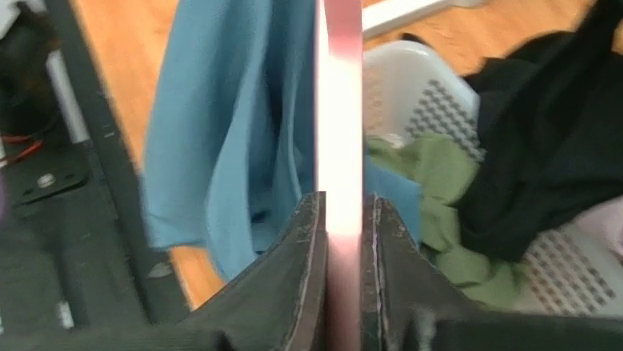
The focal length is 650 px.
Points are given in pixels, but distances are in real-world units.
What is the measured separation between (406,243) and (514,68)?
613 mm

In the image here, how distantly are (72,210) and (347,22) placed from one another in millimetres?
581

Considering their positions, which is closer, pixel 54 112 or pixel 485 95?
pixel 485 95

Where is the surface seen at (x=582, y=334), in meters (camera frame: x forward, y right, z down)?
(0.033, 0.014, 0.008)

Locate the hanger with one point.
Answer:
[337, 1]

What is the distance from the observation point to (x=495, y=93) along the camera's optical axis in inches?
22.92

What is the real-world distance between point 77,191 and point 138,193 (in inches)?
2.29

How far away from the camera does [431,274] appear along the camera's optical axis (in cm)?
9.5

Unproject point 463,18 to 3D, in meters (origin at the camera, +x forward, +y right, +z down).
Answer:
(0.766, 0.186, -0.192)

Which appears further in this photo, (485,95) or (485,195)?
(485,95)

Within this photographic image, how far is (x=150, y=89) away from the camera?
2.343ft

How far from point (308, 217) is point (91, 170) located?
1.908 feet

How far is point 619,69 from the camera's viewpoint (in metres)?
0.417

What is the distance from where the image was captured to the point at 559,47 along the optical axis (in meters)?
0.422

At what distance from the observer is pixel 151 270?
0.620 metres

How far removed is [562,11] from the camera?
77.4cm

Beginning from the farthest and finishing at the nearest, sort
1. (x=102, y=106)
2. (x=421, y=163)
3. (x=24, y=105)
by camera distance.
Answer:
(x=102, y=106)
(x=24, y=105)
(x=421, y=163)

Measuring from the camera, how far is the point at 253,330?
2.98 inches
